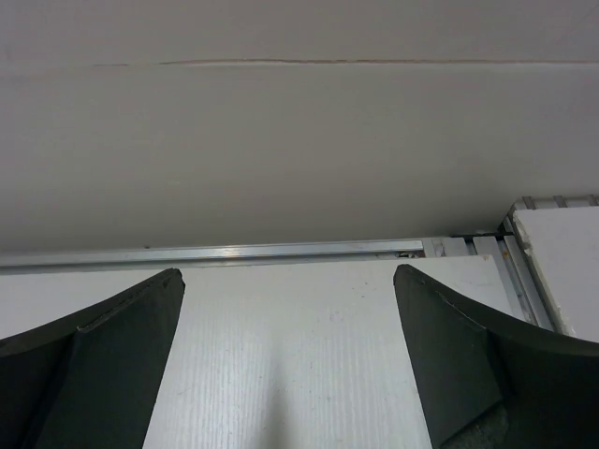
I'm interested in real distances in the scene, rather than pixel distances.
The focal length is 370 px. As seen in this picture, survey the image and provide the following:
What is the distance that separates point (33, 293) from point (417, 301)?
31.2 cm

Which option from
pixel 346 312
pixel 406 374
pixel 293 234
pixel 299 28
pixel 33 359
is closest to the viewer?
pixel 33 359

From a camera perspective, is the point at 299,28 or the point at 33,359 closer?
the point at 33,359

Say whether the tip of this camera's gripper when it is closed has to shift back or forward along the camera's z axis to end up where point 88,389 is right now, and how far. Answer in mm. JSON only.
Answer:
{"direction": "back", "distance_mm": 65}

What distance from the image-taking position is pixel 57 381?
74 millimetres

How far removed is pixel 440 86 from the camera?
0.819 ft

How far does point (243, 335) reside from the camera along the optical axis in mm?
276

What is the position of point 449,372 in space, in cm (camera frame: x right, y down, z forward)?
(3.8, 3.8, 9.5)

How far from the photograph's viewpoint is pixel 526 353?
6.2 centimetres

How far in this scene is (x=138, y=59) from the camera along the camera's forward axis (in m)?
0.222

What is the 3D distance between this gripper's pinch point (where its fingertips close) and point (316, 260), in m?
0.185

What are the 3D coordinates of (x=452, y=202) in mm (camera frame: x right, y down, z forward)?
(144, -23, 351)

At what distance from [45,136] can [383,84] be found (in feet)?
0.800

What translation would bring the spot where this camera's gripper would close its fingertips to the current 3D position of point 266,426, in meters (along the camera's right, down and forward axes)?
(-0.018, 0.112, 0.094)

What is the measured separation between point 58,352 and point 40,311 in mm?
267

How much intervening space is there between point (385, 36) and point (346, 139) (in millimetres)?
82

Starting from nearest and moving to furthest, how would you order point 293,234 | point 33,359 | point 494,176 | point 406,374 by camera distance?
point 33,359
point 406,374
point 494,176
point 293,234

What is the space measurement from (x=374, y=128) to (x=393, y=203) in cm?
9.2

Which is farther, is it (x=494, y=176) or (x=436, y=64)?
(x=494, y=176)

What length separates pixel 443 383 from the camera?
0.099 meters

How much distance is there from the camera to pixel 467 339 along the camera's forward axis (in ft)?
0.276

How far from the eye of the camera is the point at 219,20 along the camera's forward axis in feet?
0.674

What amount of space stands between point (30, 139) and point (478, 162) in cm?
35.1

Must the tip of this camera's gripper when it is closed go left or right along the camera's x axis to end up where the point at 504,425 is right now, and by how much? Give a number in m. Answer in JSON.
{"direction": "right", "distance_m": 0.044}

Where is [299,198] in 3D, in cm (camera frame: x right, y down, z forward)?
(-0.2, -2.6, 33.7)

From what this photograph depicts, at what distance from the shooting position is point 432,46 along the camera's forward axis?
22.6 centimetres

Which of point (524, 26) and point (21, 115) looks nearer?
point (524, 26)
